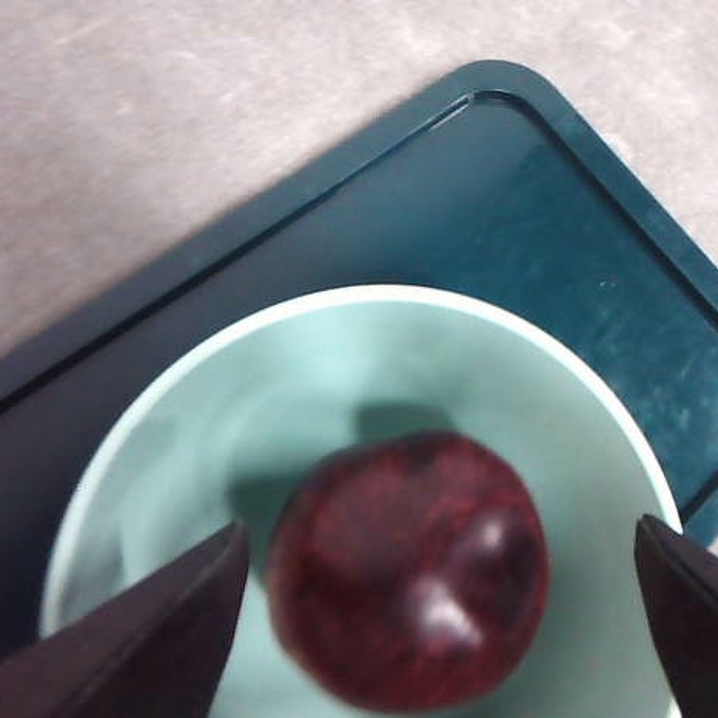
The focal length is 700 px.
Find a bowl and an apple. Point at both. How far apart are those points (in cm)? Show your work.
Bowl: at (328, 370), depth ≈ 16.9 cm
Apple: at (407, 570), depth ≈ 13.4 cm
Offset across the image ≈ 4.4 cm
Depth offset = 16.9 − 13.4 = 3.5 cm
Distance = √(offset across the image² + depth offset²) = √(4.4² + 3.5²) = 5.6 cm
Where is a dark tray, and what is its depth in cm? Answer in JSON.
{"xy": [483, 191], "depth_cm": 22.6}
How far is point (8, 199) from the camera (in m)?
0.20
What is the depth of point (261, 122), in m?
0.22
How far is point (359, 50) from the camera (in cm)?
23.4
